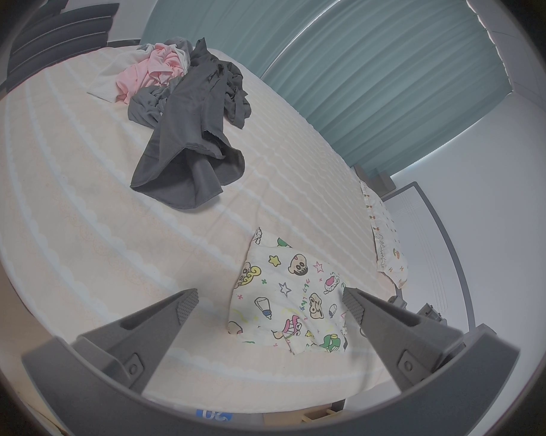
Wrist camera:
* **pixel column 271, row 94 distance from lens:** 850mm
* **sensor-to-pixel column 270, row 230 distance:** 329mm
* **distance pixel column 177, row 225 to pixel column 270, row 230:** 183mm
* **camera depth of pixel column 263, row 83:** 897mm
